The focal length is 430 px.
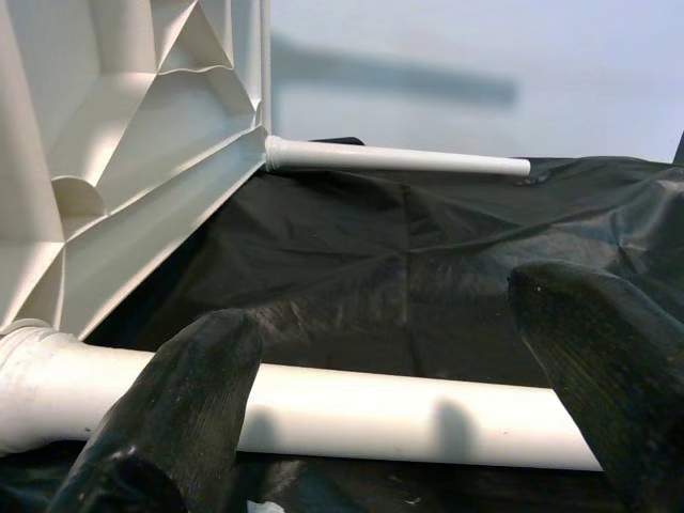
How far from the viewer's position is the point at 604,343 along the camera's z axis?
0.226ft

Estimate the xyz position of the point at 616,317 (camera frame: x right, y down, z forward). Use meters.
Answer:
(0.043, 0.011, 0.068)

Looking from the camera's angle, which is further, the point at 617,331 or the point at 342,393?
the point at 342,393

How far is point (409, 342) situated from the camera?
9.54 inches

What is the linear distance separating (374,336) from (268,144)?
35.7 cm

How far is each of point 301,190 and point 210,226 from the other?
147 millimetres

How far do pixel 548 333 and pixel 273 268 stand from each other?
9.59 inches

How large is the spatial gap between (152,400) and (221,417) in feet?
0.051

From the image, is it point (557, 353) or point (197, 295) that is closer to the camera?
point (557, 353)

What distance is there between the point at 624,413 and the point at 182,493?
66mm

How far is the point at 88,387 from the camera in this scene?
0.451 ft

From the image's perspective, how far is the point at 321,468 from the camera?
15.9 centimetres

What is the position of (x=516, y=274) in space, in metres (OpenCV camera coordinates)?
(0.040, 0.005, 0.099)

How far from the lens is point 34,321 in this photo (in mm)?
163

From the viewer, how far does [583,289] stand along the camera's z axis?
0.077 m

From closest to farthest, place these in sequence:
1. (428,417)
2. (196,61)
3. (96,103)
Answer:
(428,417)
(96,103)
(196,61)

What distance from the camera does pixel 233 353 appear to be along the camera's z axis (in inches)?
3.26

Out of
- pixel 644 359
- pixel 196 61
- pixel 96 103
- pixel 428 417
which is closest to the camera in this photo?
pixel 644 359

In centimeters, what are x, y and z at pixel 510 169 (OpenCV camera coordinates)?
(19.7, -9.5, 51.1)

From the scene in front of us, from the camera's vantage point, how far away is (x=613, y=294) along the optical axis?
0.072 meters

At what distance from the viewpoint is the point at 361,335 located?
24.4 cm

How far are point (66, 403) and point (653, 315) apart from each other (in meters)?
0.156

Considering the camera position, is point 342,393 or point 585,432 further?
point 342,393
